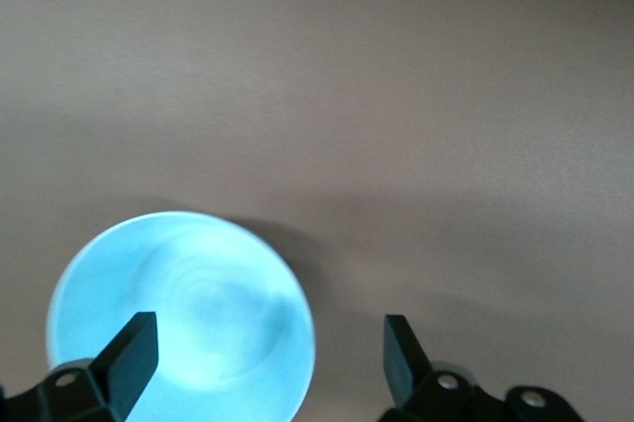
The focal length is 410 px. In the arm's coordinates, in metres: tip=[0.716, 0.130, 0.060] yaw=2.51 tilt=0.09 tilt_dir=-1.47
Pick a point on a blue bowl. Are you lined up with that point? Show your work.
Blue bowl: at (234, 319)
Spot straight below the gripper: (285, 287)
Error right in the image ≈ -0.028 m
Error up in the image ≈ -0.019 m
Image right, in the arm's axes = (cos(yaw), sin(yaw)) = (cos(2.51), sin(2.51)) = (-0.807, 0.590)
Image up, in the arm's axes = (-sin(yaw), cos(yaw)) = (-0.590, -0.807)
Move = error right × image right + error up × image up = -0.028 × (-0.807, 0.590) + (-0.019) × (-0.590, -0.807) = (0.034, -0.001) m
Target = tip + move = (0.716, 0.130) + (0.034, -0.001) = (0.750, 0.129) m
Length of the move = √(0.034² + (-0.001)²) = 0.034 m
Lined up (within 0.02 m)? 0.034 ≥ 0.02, so no
